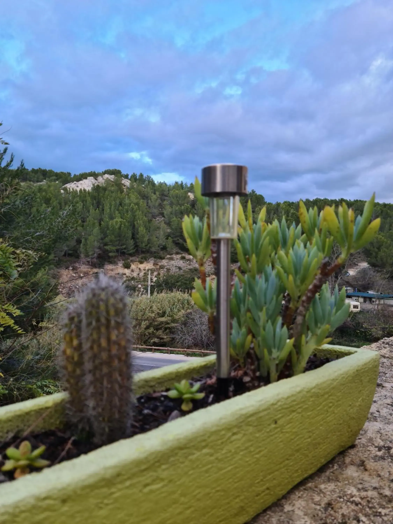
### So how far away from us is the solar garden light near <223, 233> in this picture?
67.9 centimeters

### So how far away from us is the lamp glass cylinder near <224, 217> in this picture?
67.9 centimeters

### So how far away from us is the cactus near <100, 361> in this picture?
58.1 centimeters

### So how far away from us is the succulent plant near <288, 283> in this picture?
70.3 centimeters

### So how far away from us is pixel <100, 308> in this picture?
58.8 centimeters

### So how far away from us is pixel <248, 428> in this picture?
59.6 centimeters

